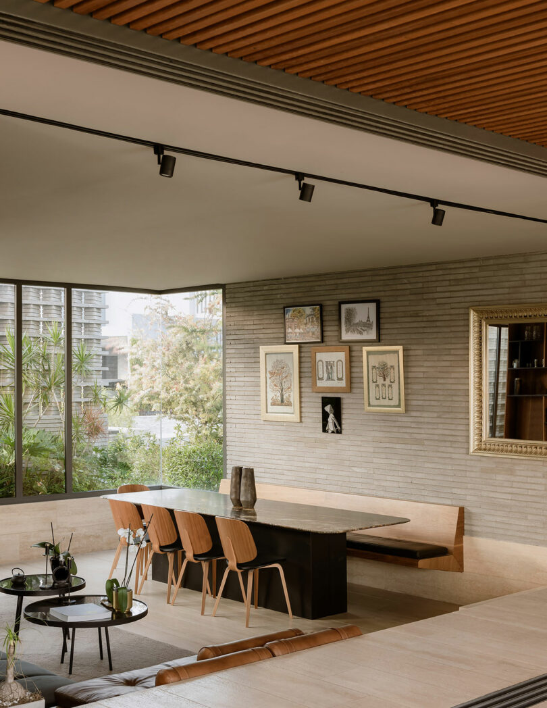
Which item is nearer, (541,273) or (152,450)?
(541,273)

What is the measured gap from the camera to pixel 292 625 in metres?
6.22

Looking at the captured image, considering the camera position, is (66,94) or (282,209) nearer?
(66,94)

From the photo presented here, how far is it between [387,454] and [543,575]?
182 cm

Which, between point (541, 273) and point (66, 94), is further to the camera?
point (541, 273)

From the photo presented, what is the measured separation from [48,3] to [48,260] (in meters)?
5.26

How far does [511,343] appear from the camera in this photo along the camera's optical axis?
267 inches

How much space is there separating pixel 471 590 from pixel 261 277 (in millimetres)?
3874

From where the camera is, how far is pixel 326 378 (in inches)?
326

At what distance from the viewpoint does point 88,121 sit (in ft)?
10.4

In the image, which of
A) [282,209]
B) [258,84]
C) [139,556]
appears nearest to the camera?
[258,84]

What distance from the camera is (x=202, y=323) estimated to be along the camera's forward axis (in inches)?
388

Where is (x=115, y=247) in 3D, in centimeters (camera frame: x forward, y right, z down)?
(665, -130, -88)

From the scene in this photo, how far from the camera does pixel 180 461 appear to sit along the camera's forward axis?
10047mm

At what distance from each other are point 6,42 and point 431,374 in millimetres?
5613

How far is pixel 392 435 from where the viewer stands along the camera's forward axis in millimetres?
7668

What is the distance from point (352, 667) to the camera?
9.51 feet

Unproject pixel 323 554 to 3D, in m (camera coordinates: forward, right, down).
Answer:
(6.52, 0.40, 1.62)

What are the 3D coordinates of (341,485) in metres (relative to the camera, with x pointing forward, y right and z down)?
(8.11, 0.68, 1.32)

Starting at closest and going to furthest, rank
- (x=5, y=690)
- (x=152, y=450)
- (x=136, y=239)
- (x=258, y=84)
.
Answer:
(x=258, y=84), (x=5, y=690), (x=136, y=239), (x=152, y=450)

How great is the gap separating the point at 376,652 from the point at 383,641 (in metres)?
0.16

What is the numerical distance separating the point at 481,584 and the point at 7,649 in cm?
457

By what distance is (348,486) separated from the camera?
26.4 ft
